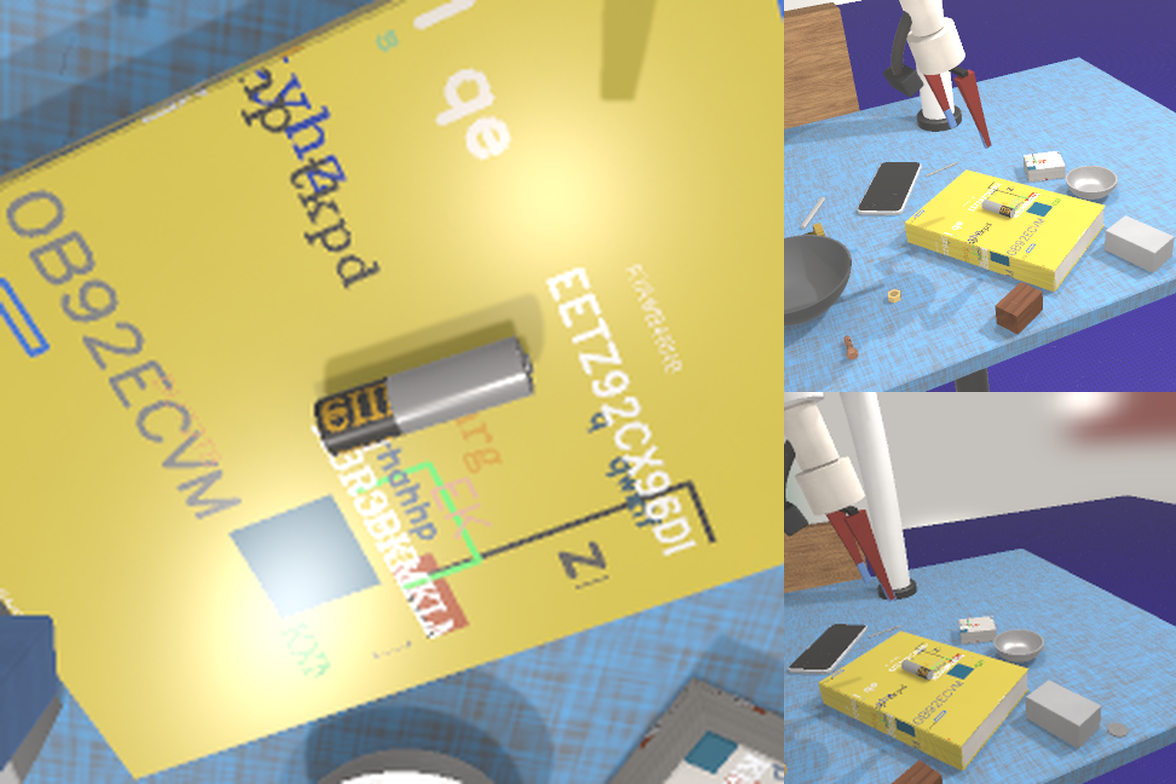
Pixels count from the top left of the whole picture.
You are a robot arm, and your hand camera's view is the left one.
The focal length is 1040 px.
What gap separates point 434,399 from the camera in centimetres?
23.7

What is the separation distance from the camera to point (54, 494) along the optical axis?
0.272m

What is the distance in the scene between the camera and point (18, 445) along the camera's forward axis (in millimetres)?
266

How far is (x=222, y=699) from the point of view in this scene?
0.299 m

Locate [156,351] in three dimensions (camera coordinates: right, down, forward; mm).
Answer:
(-56, -10, 252)

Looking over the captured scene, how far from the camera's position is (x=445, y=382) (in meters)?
0.236

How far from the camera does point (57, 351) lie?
0.834ft

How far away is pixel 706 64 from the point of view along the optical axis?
21.3 centimetres

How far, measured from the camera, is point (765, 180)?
22.3 cm

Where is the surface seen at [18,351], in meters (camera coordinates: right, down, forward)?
(-0.089, -0.010, 0.255)
